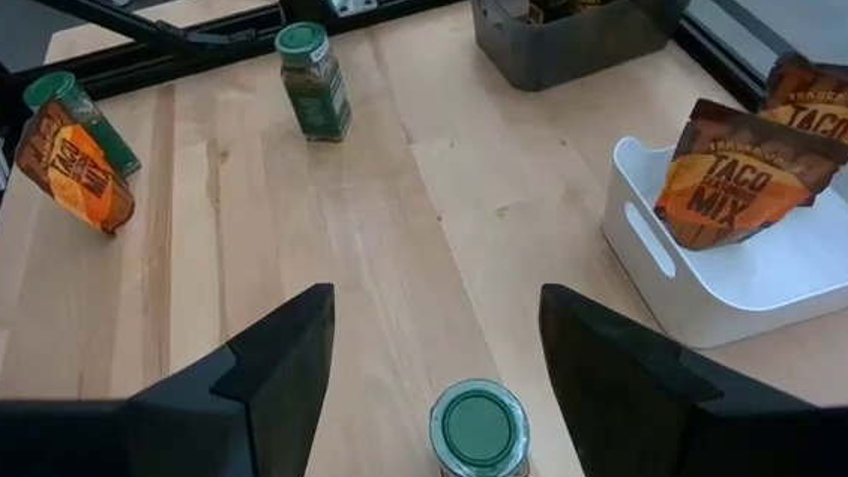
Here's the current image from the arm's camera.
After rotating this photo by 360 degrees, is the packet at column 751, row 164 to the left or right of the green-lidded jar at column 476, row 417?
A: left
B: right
B
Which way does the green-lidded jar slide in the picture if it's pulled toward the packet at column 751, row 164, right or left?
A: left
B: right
B
